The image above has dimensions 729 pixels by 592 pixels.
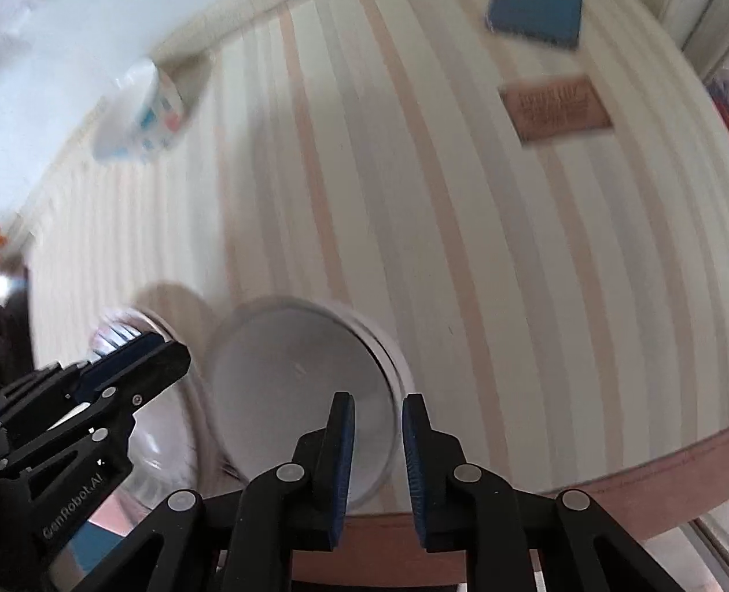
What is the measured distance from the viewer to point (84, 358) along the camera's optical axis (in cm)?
35.3

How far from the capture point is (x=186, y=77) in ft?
1.01

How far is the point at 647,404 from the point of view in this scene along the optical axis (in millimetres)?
169

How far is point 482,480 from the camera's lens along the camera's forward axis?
0.221ft

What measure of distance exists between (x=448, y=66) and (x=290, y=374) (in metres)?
0.23

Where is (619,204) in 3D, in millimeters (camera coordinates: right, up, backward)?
(161, 61, -180)

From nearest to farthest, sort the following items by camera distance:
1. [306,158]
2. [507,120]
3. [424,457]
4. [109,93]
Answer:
[424,457] → [507,120] → [306,158] → [109,93]

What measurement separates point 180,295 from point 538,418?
29.8cm

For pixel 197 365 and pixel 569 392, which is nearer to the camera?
pixel 569 392

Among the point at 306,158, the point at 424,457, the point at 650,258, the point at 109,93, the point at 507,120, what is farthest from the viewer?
the point at 109,93

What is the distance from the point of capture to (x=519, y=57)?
0.20 metres

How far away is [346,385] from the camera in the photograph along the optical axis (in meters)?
0.17

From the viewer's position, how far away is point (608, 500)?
6.68 inches

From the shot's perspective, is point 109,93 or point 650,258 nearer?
point 650,258

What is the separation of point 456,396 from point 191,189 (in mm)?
281

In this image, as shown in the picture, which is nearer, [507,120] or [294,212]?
[507,120]

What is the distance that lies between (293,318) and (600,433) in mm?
201

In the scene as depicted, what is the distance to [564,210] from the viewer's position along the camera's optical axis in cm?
19.3

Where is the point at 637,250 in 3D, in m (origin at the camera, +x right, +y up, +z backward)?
(0.171, 0.031, -0.176)

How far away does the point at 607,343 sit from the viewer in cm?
18.1

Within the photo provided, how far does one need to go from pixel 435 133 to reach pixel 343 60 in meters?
0.11

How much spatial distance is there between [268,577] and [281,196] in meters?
0.25

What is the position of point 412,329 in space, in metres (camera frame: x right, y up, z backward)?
(0.030, -0.021, -0.222)
